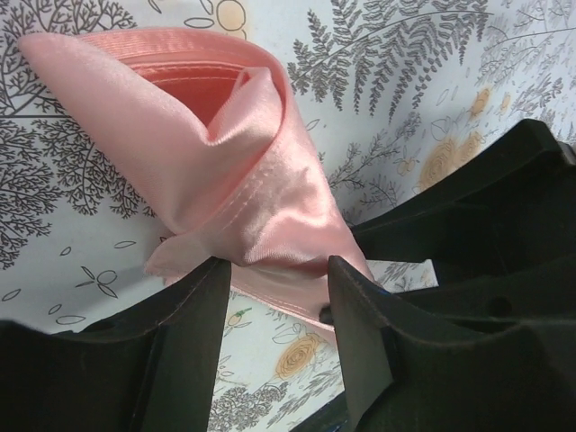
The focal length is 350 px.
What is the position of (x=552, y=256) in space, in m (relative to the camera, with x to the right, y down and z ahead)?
(0.115, 0.016, 0.148)

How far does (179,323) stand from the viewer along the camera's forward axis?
79 millimetres

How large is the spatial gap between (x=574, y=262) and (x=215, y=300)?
0.129 meters

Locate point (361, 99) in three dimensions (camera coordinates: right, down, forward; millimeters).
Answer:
(40, -60, 175)

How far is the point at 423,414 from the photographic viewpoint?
0.188 ft

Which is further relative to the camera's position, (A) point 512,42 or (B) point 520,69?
(B) point 520,69

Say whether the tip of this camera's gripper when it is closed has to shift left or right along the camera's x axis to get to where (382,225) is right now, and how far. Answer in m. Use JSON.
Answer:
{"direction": "right", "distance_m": 0.055}

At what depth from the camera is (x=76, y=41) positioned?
0.089m

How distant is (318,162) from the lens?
134mm

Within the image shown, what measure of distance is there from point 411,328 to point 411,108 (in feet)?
0.543

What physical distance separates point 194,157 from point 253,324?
0.130 meters

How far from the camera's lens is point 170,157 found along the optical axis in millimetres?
104

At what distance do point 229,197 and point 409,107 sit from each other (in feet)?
0.447

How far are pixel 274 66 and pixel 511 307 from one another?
0.414ft

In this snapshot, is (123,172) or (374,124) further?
(374,124)

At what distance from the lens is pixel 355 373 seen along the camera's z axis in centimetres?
9.4

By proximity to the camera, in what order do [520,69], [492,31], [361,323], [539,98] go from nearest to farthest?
[361,323] < [492,31] < [520,69] < [539,98]

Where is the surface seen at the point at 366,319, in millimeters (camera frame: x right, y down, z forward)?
(20, 23, 83)

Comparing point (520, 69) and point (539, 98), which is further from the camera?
point (539, 98)

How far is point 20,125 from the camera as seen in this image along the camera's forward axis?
9.6cm

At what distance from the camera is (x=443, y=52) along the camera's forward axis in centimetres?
19.9

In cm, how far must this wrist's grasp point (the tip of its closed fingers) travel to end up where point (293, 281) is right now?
1.7

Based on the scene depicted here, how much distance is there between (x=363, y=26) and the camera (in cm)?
15.5

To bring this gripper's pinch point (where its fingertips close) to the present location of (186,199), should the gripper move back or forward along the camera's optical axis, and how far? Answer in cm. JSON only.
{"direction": "back", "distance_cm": 3.1}

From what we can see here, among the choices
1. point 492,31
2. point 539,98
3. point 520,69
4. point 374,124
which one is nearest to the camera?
point 374,124

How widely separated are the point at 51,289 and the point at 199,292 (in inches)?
2.47

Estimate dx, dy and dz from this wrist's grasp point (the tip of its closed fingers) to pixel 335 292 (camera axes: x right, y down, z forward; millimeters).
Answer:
(21, 9, -21)
